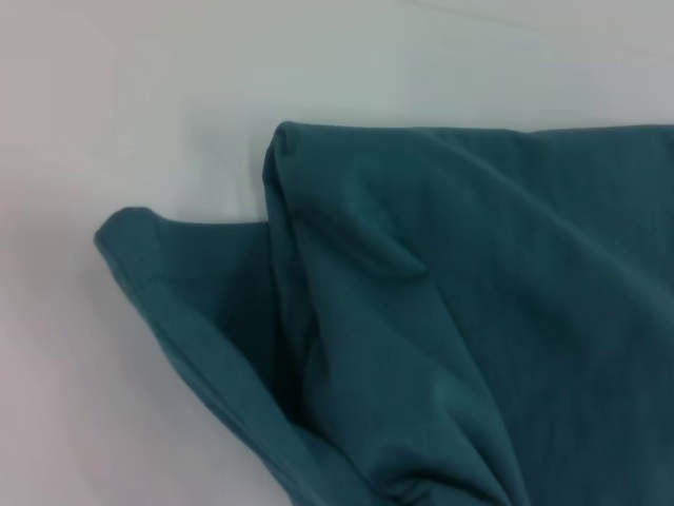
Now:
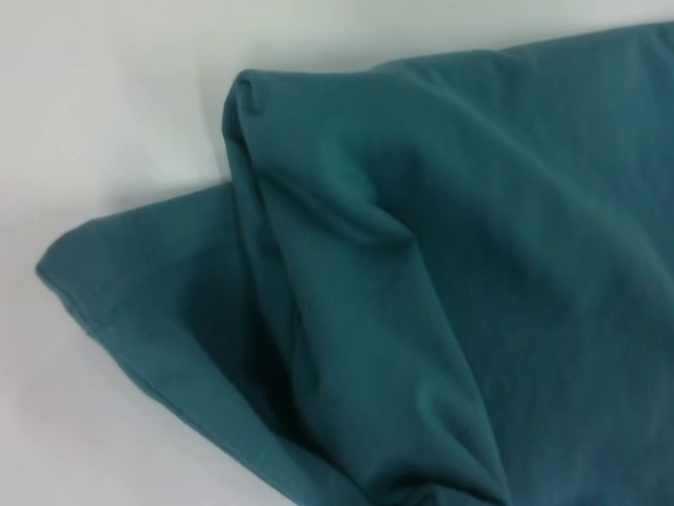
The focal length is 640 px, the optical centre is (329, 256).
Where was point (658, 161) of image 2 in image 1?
out of view
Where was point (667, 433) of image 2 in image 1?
out of view
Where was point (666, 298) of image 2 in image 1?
out of view
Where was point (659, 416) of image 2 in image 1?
out of view
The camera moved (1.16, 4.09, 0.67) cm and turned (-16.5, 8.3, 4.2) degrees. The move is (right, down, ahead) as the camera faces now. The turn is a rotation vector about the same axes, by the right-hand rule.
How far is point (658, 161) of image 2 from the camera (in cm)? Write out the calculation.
In image 1: out of view, so can't triangulate
Estimated depth ≈ 29.3 cm
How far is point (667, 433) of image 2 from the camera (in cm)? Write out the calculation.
In image 1: out of view, so can't triangulate
Estimated depth ≈ 26.2 cm
